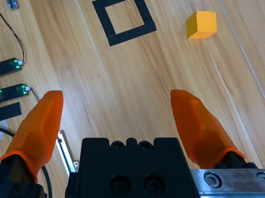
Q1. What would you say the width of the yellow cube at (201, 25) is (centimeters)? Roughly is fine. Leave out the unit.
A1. 6

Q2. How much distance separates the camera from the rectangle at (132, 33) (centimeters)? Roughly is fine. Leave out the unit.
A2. 38

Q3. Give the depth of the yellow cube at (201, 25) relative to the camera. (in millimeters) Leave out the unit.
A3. 350

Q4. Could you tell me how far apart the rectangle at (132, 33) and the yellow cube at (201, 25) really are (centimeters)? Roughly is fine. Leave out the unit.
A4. 13

